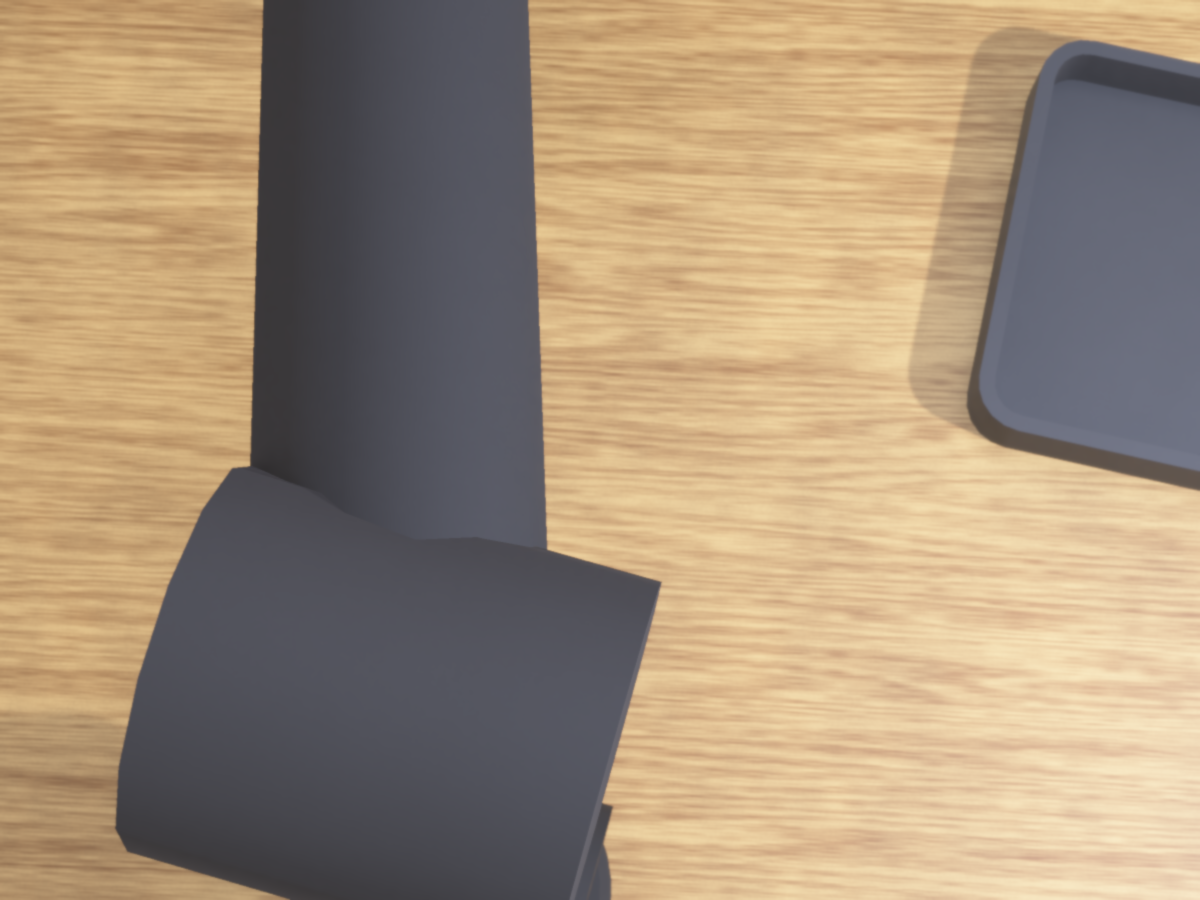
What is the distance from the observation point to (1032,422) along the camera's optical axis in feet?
2.693

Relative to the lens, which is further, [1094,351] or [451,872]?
[1094,351]

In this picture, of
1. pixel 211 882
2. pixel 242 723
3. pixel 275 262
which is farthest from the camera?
pixel 211 882

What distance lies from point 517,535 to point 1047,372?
1.547ft

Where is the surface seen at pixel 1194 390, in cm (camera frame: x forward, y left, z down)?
(85.0, -22.1, -2.2)

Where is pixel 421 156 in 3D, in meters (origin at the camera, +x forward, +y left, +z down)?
(0.441, 0.034, -0.057)

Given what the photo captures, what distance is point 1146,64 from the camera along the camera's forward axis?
0.850 meters

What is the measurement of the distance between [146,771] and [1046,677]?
503 mm

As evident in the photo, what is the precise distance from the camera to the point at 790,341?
0.857 meters

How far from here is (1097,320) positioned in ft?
2.807

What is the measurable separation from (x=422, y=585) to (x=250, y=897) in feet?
1.480

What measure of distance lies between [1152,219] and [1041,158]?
0.048m

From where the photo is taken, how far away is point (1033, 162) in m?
0.841

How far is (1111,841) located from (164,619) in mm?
514

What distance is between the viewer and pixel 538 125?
2.869ft

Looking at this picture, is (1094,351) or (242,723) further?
(1094,351)

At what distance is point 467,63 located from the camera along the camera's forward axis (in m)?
0.455

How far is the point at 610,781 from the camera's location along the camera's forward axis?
32.38 inches

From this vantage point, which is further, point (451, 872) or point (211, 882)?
point (211, 882)

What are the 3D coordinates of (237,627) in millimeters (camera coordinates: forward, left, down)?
(387, 61, 30)

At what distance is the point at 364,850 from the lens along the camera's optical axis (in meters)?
0.388

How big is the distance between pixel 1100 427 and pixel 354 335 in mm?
483

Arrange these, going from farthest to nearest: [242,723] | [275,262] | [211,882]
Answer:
[211,882], [275,262], [242,723]
